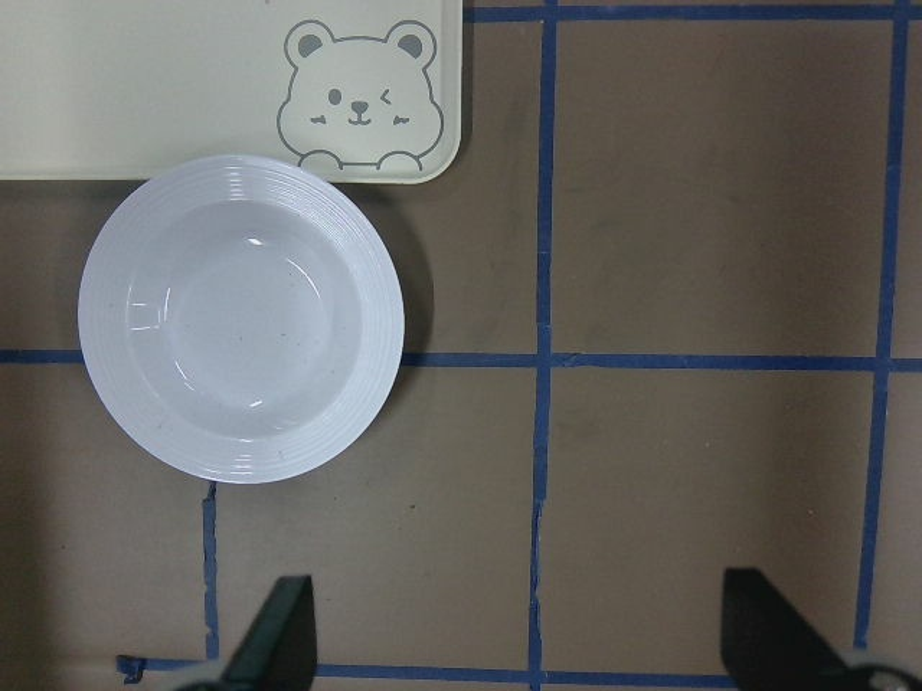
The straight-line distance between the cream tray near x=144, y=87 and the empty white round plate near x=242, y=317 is 17.5 centimeters.
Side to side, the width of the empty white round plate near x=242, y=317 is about 22.3 centimeters.
